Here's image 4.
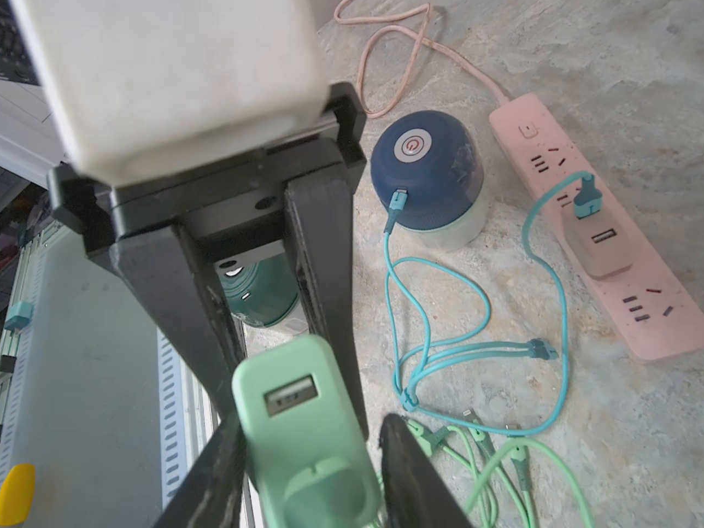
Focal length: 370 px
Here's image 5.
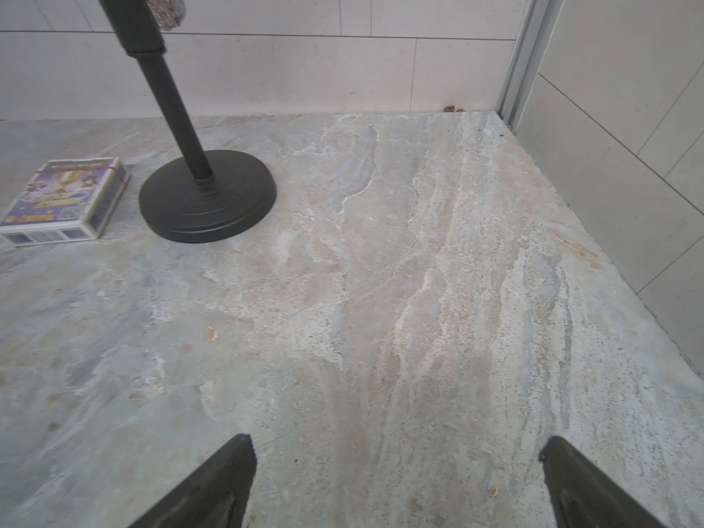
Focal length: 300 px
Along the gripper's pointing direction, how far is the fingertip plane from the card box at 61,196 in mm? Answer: About 190 mm.
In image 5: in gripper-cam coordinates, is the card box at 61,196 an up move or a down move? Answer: Up.
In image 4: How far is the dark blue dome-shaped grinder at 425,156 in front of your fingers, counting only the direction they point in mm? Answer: About 212 mm.
